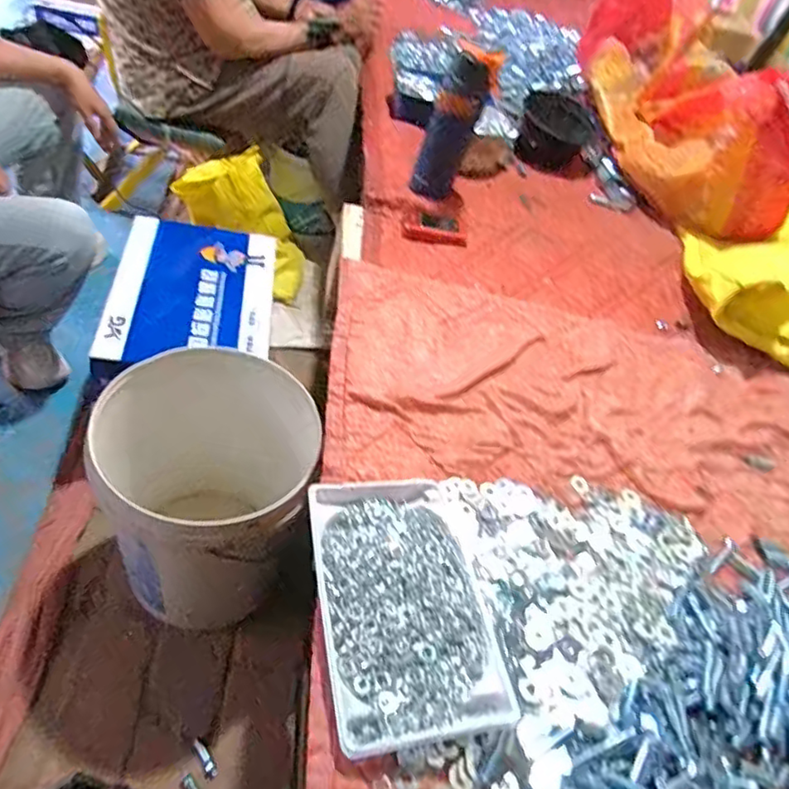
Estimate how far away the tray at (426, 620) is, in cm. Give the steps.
Endpoints: (370, 482), (430, 743)
Actual span: about 25.7 cm
Apparent span = sqrt((430 - 370)^2 + (743 - 482)^2) = 268 px
Focal length: about 610 px
Depth = focal length * actual span / apparent span = 610 * 25.7 / 268 = 58.5 cm
